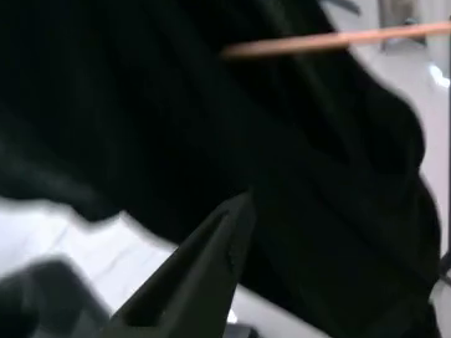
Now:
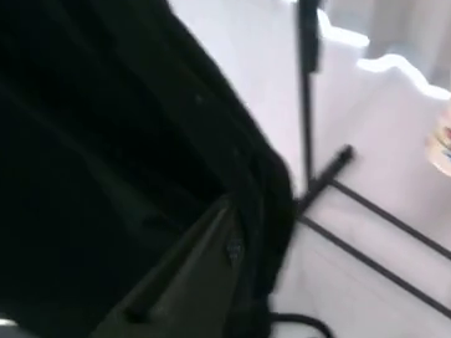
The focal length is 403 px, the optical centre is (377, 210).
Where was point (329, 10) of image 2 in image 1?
out of view
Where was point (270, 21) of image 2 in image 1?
[426, 102]
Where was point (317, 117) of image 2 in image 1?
out of view
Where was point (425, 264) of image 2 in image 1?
out of view
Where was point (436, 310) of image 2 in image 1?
out of view
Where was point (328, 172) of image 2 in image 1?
out of view
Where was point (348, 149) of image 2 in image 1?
out of view
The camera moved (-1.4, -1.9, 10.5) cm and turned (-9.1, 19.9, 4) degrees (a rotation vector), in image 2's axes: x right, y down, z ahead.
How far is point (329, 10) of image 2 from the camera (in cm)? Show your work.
Same point in image 1: out of view, so can't triangulate
Depth by eye ≈ 136.1 cm
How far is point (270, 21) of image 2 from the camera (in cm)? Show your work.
Same point in image 1: (426, 102)
Lens distortion: small
With the camera's turn undone = (426, 102) rotated by (9.1, -19.9, -4) degrees = (272, 27)
Parallax in y = 27 − 21 = 6 px, too small to triangulate
Depth by eye ≈ 136.0 cm
